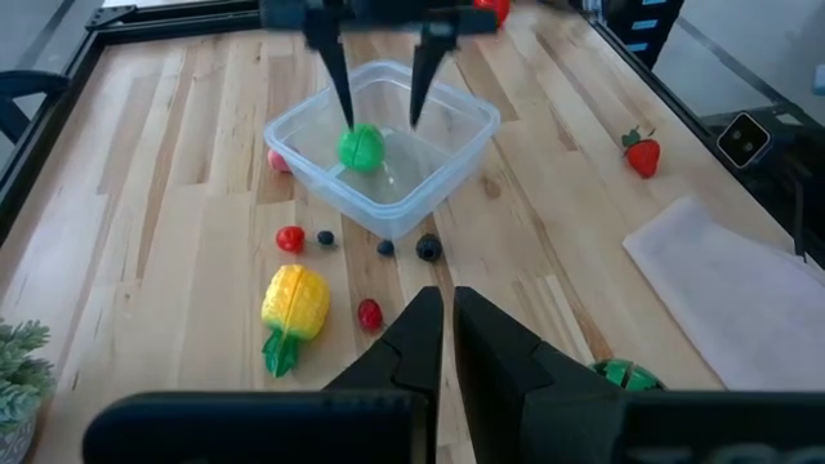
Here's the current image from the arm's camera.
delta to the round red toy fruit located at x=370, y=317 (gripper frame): Left by 4.6 centimetres, then down by 11.7 centimetres, then forward by 18.9 centimetres
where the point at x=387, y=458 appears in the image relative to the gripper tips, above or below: Below
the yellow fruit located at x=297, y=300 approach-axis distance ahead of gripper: 17.4 centimetres
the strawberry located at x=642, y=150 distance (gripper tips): 39.8 centimetres
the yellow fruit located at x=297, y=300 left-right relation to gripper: Left
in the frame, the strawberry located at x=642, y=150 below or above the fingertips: Above
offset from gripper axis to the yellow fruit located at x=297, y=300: Left by 9.7 centimetres, then down by 9.4 centimetres
